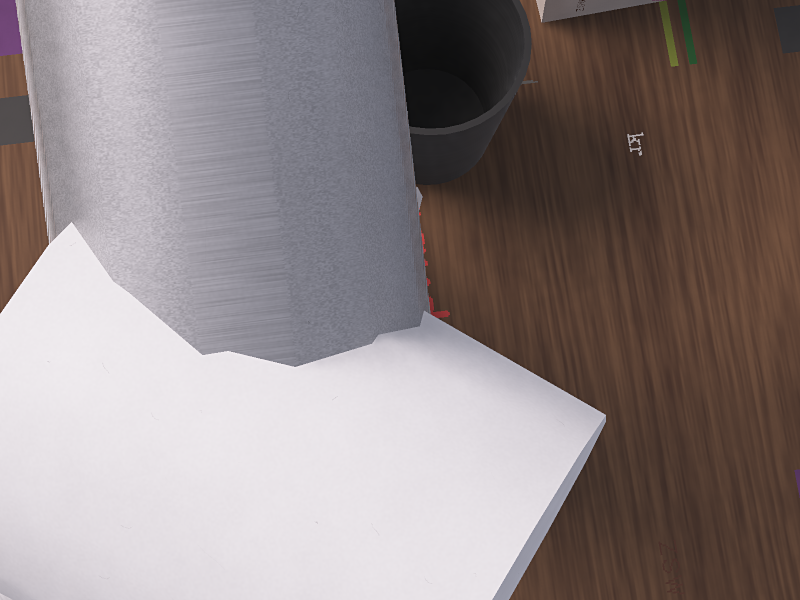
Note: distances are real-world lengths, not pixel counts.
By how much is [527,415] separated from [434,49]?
55.9 centimetres

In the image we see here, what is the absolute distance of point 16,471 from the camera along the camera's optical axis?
1.149ft

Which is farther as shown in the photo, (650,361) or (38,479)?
(650,361)

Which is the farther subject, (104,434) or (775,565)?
(775,565)

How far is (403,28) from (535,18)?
80 millimetres

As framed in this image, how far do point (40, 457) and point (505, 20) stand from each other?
1.736 feet

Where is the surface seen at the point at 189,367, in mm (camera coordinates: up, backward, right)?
(-12, -349, -38)

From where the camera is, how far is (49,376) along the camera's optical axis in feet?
1.141

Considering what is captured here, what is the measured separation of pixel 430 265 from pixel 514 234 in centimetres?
4.2

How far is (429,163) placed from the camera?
859mm

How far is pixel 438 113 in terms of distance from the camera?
90.7 cm

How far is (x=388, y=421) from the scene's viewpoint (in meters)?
0.348

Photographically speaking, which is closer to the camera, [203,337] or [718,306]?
[203,337]

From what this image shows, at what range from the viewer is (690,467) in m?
0.860

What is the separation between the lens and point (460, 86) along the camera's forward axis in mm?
911

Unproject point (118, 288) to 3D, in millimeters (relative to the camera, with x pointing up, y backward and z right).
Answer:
(2, -353, -52)

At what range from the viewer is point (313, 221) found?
1.153 ft
